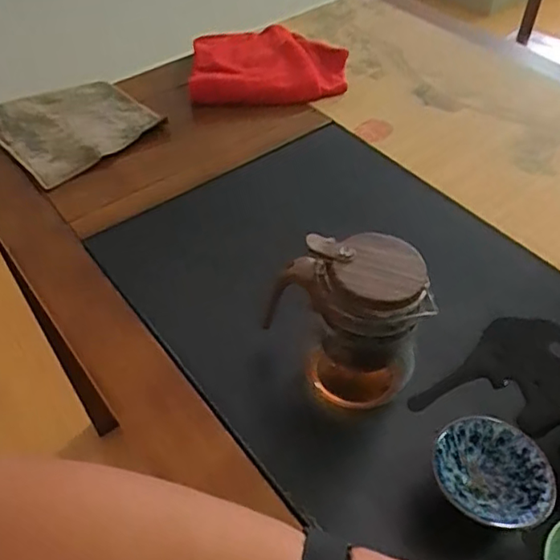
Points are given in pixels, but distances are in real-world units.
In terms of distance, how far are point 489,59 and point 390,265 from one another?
551mm

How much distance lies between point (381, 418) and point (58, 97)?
635 mm

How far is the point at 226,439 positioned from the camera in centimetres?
47.2

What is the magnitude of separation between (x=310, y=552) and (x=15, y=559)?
0.448 feet

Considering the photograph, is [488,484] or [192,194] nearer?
[488,484]

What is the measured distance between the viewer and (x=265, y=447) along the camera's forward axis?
50.4 cm

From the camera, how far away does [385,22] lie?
35.06 inches

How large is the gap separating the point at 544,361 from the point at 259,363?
26.1 centimetres

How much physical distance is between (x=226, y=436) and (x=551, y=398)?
279 millimetres

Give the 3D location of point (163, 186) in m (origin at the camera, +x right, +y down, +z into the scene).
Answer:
(-0.134, -0.107, 0.672)

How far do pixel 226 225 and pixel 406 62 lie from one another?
36.2 cm

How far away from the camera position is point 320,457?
491mm

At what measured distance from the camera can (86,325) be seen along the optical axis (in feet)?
1.85

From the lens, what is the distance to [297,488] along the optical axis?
484 mm

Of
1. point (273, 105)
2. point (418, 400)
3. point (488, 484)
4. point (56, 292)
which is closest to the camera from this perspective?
point (488, 484)

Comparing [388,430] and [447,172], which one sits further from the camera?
[447,172]

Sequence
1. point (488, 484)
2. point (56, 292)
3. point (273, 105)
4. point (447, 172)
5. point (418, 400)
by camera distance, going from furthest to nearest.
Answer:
point (273, 105) > point (447, 172) > point (56, 292) > point (418, 400) > point (488, 484)

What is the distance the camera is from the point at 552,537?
392 mm

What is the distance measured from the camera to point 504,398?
506 mm

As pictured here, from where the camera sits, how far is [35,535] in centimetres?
26.4

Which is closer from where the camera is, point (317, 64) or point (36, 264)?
point (36, 264)

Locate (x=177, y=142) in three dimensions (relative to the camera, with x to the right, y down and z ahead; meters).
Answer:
(-0.123, -0.165, 0.703)

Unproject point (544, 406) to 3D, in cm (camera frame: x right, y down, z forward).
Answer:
(22.5, 10.8, 49.6)
